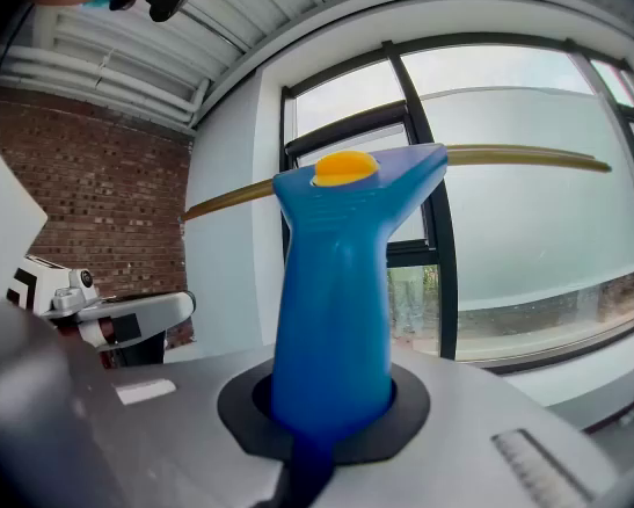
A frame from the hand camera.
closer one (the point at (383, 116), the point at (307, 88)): the point at (383, 116)
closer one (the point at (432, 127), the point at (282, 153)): the point at (432, 127)
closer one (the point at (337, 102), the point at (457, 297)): the point at (457, 297)
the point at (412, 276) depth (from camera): 89.0 cm
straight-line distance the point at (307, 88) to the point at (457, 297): 183.5 cm
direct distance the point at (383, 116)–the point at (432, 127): 28.8 cm
